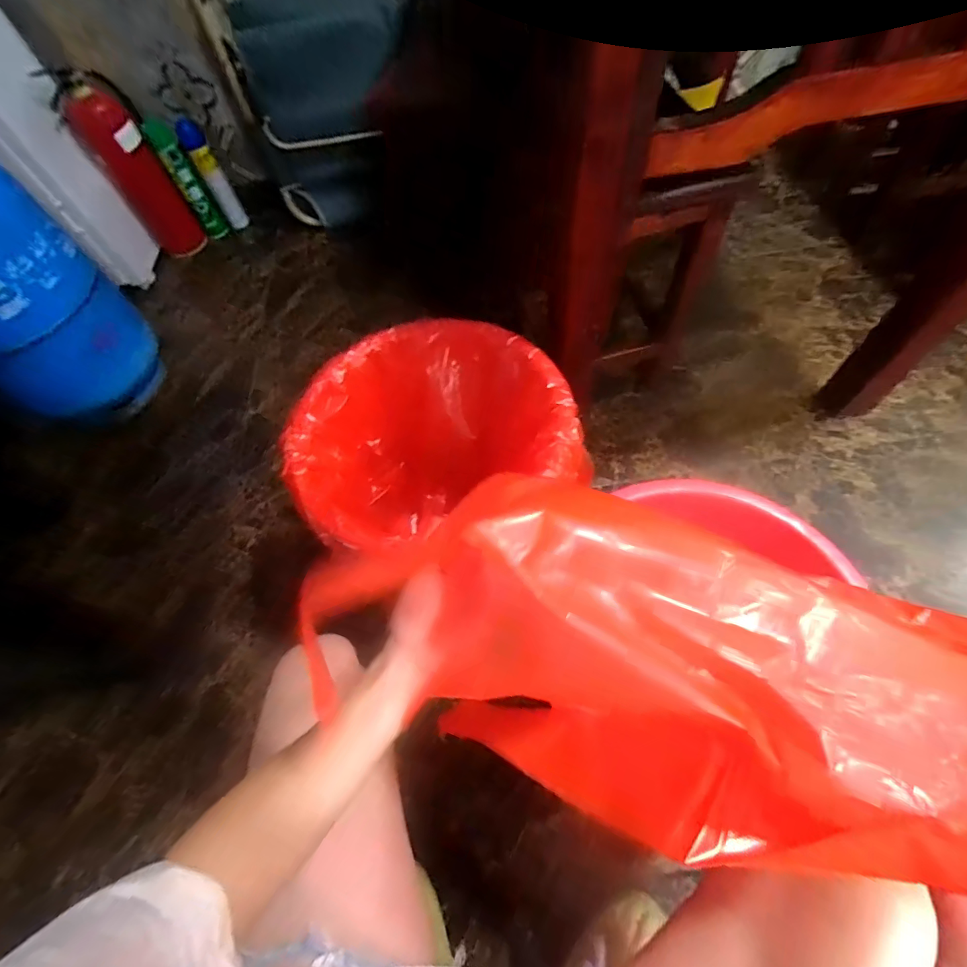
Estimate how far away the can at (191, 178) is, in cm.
134.2
